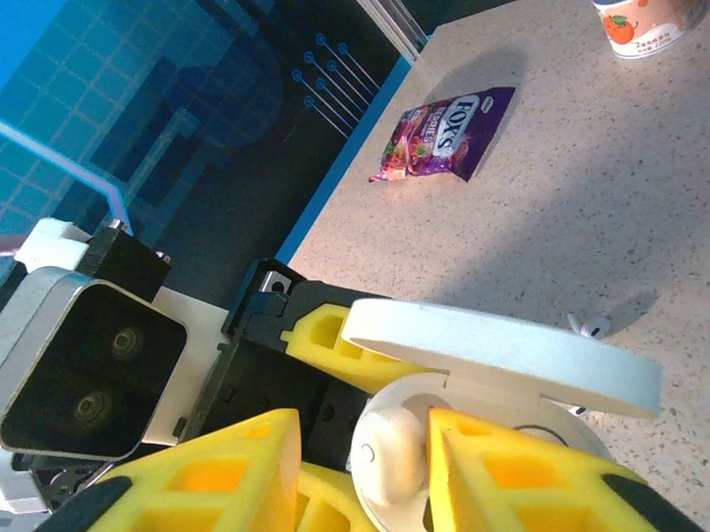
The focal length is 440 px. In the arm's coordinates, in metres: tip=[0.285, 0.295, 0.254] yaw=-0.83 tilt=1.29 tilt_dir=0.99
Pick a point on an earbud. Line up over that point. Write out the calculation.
Earbud: at (388, 451)
Where the gripper would land: (373, 436)
Error right in the image ≈ 0.003 m
Error up in the image ≈ -0.004 m
Image right, in the arm's axes = (cos(yaw), sin(yaw)) = (cos(-0.83), sin(-0.83)) = (0.675, -0.738)
Image up, in the arm's axes = (-sin(yaw), cos(yaw)) = (0.738, 0.675)
Move = error right · image right + error up · image up = 0.003 · (0.675, -0.738) + (-0.004) · (0.738, 0.675) = (-0.001, -0.005) m
Goal = tip + move = (0.285, 0.295) + (-0.001, -0.005) = (0.284, 0.290) m
Length of the move = √((-0.001)² + (-0.005)²) = 0.005 m
Lined up already (within 0.02 m)? 0.005 < 0.02, so yes
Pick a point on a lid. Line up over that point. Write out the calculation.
Lid: at (489, 349)
Where the gripper would land: (373, 436)
Error right in the image ≈ 0.035 m
Error up in the image ≈ 0.002 m
Image right, in the arm's axes = (cos(yaw), sin(yaw)) = (cos(-0.83), sin(-0.83)) = (0.675, -0.738)
Image up, in the arm's axes = (-sin(yaw), cos(yaw)) = (0.738, 0.675)
Move = error right · image right + error up · image up = 0.035 · (0.675, -0.738) + 0.002 · (0.738, 0.675) = (0.025, -0.024) m
Goal = tip + move = (0.285, 0.295) + (0.025, -0.024) = (0.310, 0.271) m
Length of the move = √(0.025² + (-0.024)²) = 0.035 m
Lined up already (within 0.02 m)? 0.035 ≥ 0.02, so no
